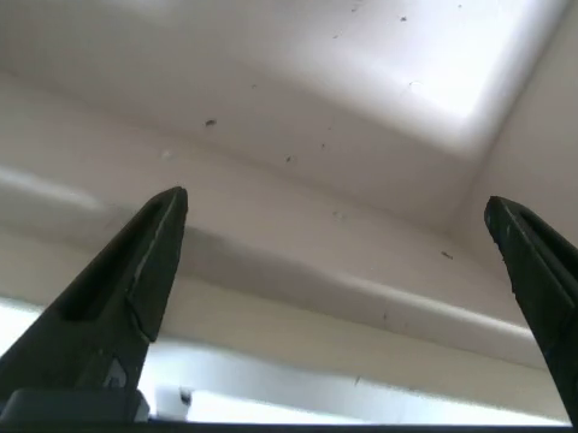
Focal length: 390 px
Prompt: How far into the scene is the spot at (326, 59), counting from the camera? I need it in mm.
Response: Its depth is about 206 millimeters.

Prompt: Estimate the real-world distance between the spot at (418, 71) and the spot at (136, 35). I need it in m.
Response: Somewhere around 0.146 meters.

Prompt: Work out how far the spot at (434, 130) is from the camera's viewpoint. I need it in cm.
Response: That's 22.9 centimeters.

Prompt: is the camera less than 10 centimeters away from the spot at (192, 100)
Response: no

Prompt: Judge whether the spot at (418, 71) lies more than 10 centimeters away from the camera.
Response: yes

